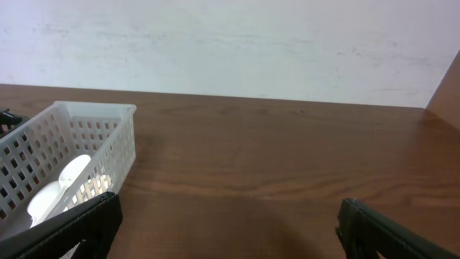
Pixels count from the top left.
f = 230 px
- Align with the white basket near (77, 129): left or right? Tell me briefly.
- The white basket near (77, 129)? left.
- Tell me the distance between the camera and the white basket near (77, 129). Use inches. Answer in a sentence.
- The depth is 14.0 inches.
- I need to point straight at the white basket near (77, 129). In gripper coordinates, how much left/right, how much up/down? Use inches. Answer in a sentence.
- You'd move 9.2 inches to the left and 3.0 inches down.
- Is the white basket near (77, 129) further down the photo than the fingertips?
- No.
